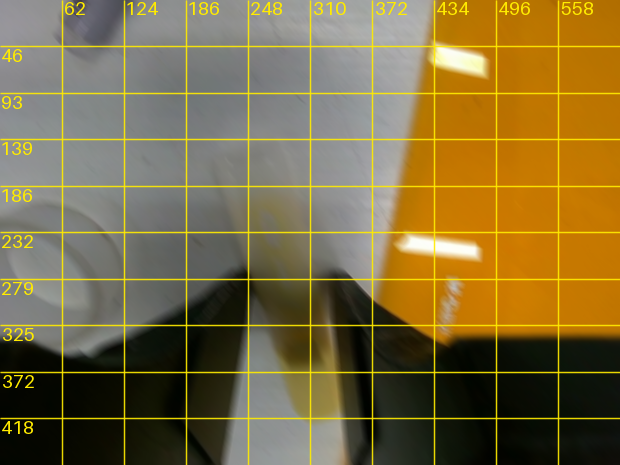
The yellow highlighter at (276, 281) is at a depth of 141 mm.
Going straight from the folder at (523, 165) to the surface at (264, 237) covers 96 mm.
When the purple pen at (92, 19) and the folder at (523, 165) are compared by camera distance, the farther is the folder.
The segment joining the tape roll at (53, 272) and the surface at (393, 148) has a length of 137 mm.
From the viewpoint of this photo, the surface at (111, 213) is 139 mm away.
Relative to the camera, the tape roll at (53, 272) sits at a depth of 146 mm.
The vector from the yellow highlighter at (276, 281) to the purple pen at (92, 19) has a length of 101 mm.
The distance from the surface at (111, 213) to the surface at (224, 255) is 44 mm.
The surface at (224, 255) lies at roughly 146 mm from the camera.
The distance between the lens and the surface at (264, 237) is 136 mm.
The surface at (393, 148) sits 133 mm from the camera.
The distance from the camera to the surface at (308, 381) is 152 mm.
